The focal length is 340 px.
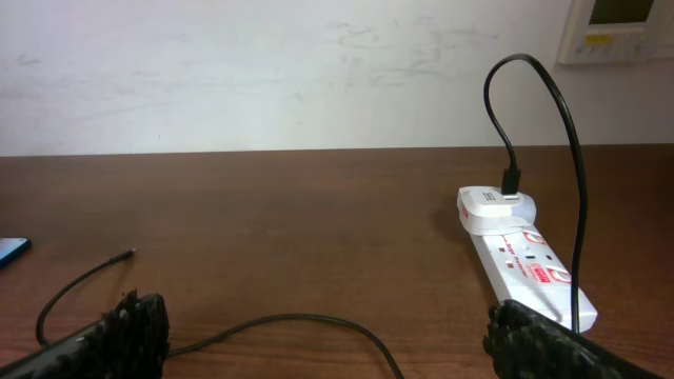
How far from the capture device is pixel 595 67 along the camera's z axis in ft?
1.76

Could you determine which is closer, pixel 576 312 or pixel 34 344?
pixel 576 312

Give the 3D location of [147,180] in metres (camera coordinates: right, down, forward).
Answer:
(-0.302, -0.013, 0.552)

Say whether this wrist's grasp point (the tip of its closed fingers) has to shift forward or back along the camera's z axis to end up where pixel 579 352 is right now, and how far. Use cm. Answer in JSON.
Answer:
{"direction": "back", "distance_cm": 3.0}

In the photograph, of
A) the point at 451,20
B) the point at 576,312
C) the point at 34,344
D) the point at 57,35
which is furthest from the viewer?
the point at 57,35

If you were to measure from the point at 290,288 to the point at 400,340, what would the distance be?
4.52 inches

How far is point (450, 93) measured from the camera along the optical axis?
22.33 inches

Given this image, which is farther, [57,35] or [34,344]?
[57,35]

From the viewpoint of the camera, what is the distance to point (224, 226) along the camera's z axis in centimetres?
43.0

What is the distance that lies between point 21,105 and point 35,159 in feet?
0.33

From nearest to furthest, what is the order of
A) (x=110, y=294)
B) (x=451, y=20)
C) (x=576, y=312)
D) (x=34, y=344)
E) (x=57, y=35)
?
(x=576, y=312) < (x=34, y=344) < (x=110, y=294) < (x=451, y=20) < (x=57, y=35)

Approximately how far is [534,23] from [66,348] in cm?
63.1

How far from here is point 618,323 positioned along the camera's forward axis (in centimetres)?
28.4

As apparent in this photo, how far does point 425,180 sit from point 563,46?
0.965 ft

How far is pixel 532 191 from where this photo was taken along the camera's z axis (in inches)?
18.73

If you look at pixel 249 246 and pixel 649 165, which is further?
pixel 649 165

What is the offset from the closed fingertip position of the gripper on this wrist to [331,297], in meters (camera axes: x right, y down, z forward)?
(-0.002, 0.068, 0.227)

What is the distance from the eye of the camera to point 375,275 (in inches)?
13.59

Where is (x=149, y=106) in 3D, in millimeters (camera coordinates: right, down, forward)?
(-328, -144, 602)

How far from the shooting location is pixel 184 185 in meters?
0.53

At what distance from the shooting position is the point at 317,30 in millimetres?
528

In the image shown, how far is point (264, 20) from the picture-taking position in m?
0.52

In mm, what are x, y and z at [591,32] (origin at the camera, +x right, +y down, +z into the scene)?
(380, -231, 500)

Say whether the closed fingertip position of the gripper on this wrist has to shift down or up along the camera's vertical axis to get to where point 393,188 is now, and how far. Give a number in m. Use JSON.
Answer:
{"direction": "up", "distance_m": 0.034}

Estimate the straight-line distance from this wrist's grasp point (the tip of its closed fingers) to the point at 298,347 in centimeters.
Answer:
20.7

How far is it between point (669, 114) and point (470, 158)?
339mm

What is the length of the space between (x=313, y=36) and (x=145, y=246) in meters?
0.38
